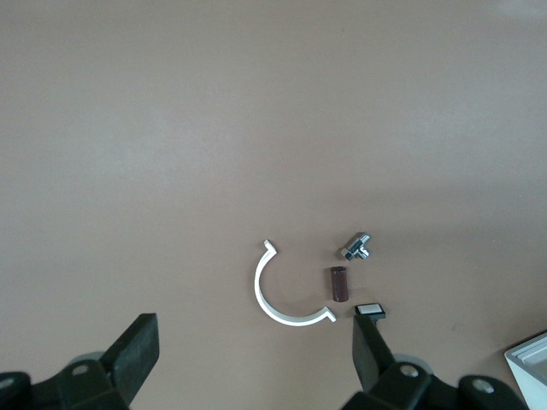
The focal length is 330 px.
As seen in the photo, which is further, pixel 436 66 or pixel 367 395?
pixel 436 66

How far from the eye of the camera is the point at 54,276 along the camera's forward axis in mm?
627

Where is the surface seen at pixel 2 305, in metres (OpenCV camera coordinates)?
(-0.527, 0.186, 0.632)

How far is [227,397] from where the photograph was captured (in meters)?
0.661

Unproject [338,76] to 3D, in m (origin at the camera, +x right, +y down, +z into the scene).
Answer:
(0.112, -0.237, 0.591)

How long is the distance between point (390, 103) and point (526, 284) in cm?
44.6

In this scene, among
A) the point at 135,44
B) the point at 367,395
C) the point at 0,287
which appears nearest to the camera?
the point at 367,395

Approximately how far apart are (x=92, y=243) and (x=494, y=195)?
764 mm

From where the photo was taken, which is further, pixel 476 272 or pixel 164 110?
pixel 476 272

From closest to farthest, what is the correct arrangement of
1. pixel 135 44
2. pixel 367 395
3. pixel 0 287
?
pixel 367 395 → pixel 135 44 → pixel 0 287

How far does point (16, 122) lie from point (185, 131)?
0.306 metres

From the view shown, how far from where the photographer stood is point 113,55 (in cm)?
58.2

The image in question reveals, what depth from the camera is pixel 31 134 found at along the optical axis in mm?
595

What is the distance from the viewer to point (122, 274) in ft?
2.062

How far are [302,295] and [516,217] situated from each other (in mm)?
436

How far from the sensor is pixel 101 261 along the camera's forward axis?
2.050 feet

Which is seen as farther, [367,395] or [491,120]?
[491,120]

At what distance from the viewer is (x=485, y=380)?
101mm

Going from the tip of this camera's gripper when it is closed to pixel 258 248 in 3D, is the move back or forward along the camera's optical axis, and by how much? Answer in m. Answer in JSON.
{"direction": "forward", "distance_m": 0.462}

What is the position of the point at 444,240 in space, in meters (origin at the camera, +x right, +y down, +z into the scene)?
(0.321, 0.061, 0.630)

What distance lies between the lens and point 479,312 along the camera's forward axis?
649 mm

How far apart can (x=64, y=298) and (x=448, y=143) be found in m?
0.783

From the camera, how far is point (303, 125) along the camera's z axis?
600mm

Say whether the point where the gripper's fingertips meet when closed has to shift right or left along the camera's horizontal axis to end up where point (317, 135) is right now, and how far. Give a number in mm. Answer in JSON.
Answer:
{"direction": "right", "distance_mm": 85}

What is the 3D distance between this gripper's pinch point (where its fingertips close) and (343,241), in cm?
48.2

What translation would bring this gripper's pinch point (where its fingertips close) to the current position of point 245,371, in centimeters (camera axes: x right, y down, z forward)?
(-5.0, 26.3, 49.1)

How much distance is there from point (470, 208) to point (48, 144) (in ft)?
2.600
